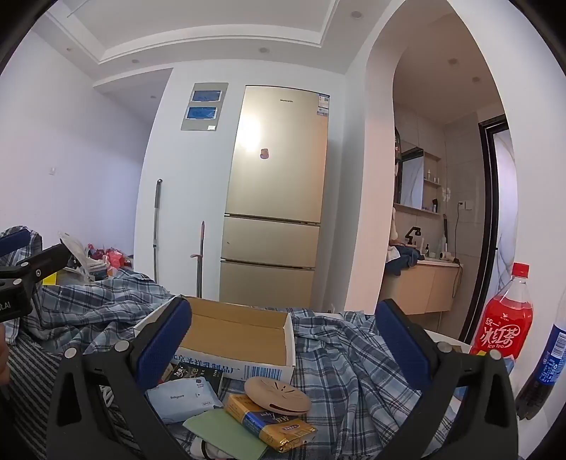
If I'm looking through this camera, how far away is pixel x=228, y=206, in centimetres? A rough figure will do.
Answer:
115 centimetres.
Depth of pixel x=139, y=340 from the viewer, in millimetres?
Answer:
65 millimetres.
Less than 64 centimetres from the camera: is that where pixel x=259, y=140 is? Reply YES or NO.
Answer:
NO.
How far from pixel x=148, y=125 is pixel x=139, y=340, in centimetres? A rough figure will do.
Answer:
419 centimetres.
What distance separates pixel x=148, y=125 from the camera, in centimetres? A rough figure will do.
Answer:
294 centimetres.
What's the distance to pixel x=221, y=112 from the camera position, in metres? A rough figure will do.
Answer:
1.59 metres.
